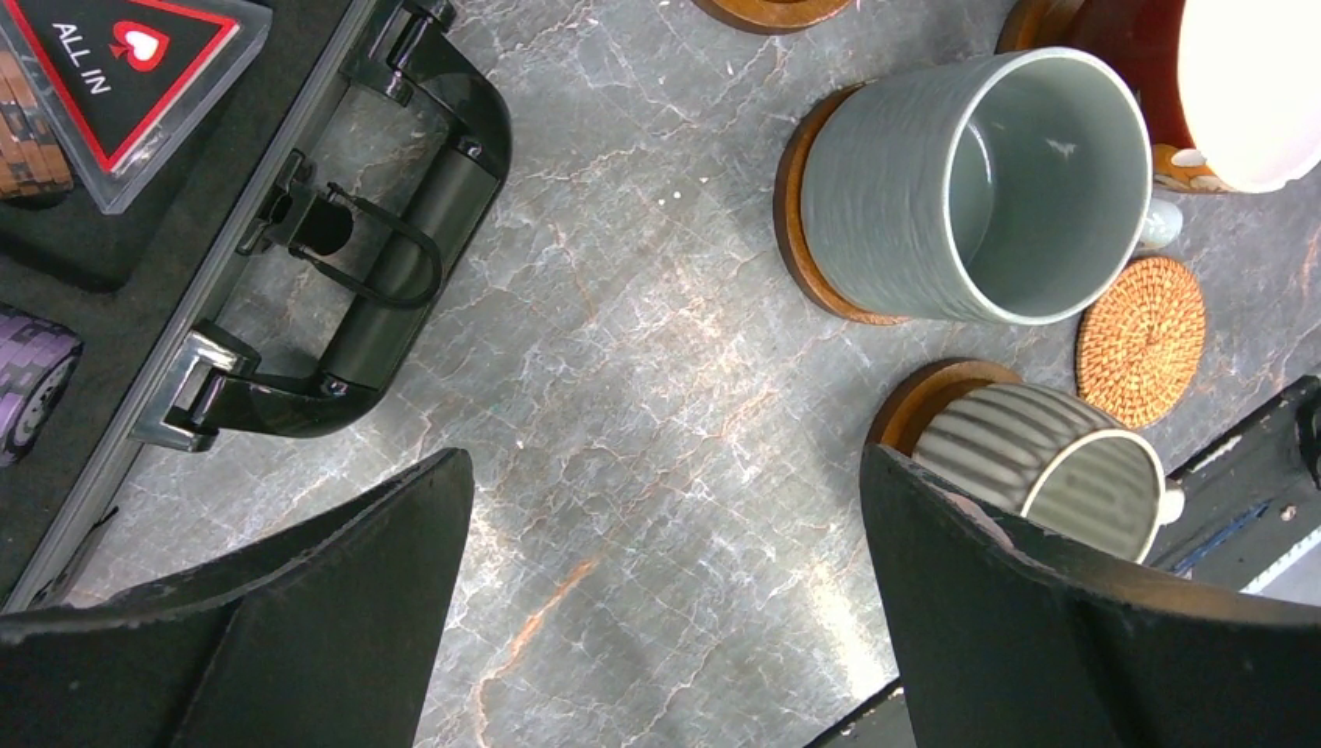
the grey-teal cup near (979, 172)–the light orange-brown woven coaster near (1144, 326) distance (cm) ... 16.1
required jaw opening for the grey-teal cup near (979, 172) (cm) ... 8.5
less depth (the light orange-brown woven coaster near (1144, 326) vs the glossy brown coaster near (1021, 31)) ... glossy brown coaster
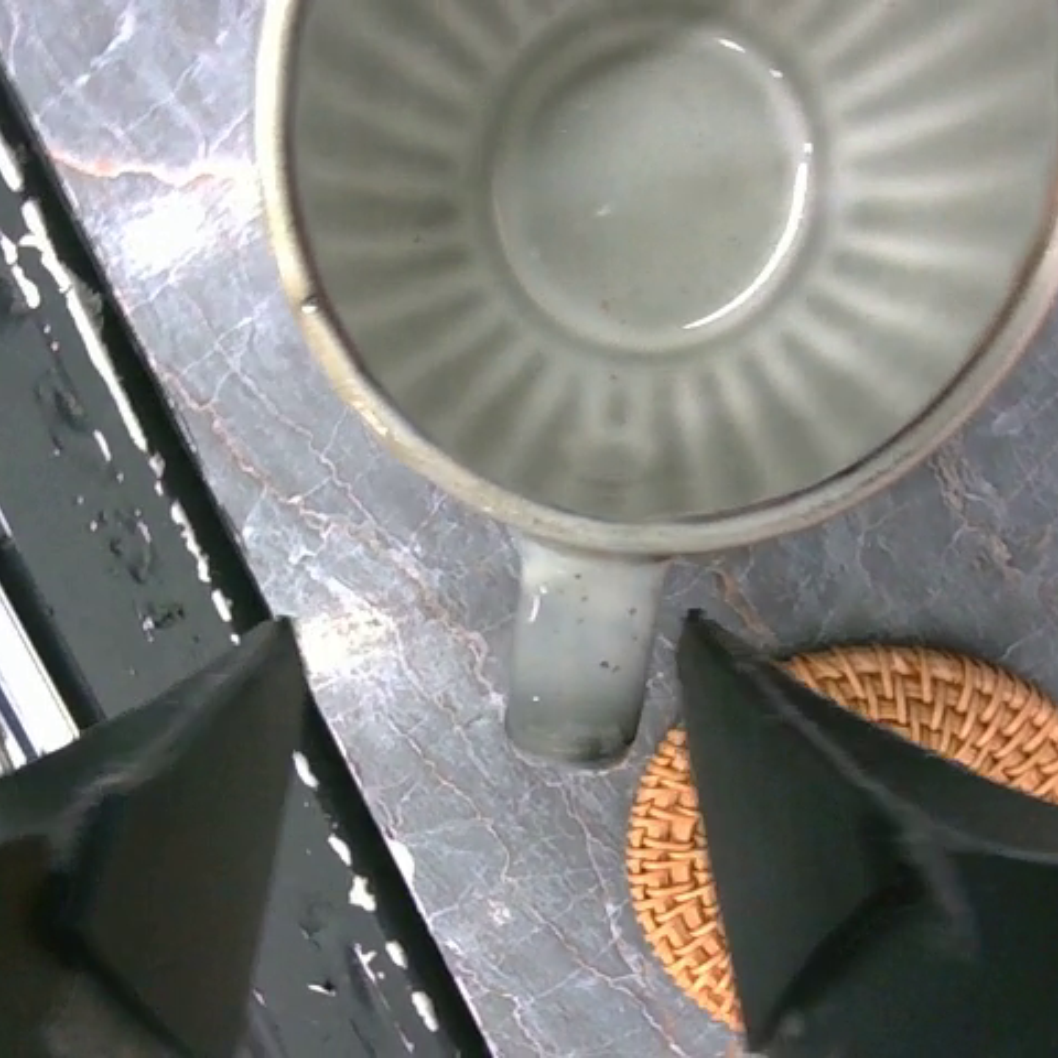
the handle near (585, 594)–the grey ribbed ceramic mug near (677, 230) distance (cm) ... 7.8
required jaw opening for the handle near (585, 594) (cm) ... 1.6
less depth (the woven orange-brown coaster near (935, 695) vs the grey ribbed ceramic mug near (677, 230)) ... grey ribbed ceramic mug
